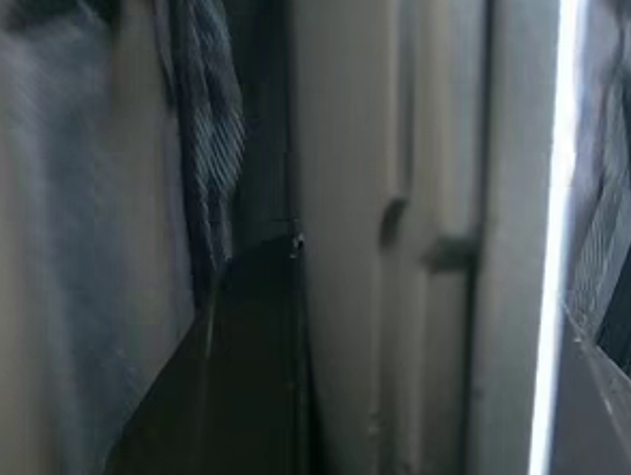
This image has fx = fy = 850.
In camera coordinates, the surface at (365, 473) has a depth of 60 mm.
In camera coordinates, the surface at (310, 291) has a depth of 68 mm.
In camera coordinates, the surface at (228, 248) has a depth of 91 mm.
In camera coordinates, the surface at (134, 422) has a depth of 65 mm.
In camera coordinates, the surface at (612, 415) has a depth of 68 mm.
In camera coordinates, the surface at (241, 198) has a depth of 90 mm.
